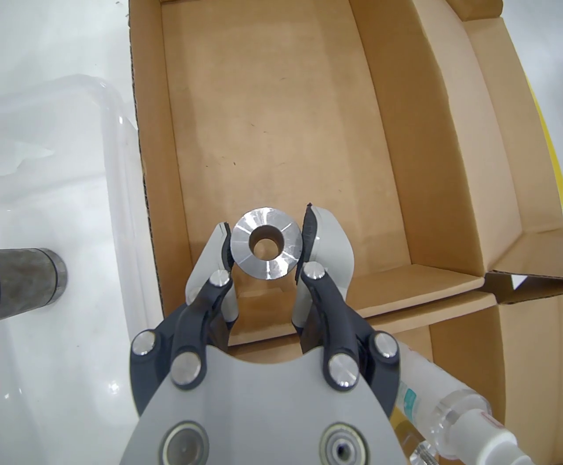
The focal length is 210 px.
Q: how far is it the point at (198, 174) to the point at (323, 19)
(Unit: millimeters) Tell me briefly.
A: As the crow flies, the point at (198, 174) to the point at (323, 19) is 209 millimeters.
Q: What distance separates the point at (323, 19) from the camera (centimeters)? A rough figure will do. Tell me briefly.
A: Looking through the camera, the point at (323, 19) is about 21 centimeters away.
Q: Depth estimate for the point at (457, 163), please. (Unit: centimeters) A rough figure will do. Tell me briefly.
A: The camera sees the point at (457, 163) at a depth of 14 centimeters.
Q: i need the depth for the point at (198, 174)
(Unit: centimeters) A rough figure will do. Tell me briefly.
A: Along the camera's viewing axis, the point at (198, 174) is 19 centimeters out.
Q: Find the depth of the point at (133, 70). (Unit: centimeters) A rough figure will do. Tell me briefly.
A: From where the picture was taken, the point at (133, 70) is about 13 centimeters away.
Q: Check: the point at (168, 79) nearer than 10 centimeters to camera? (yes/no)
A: no
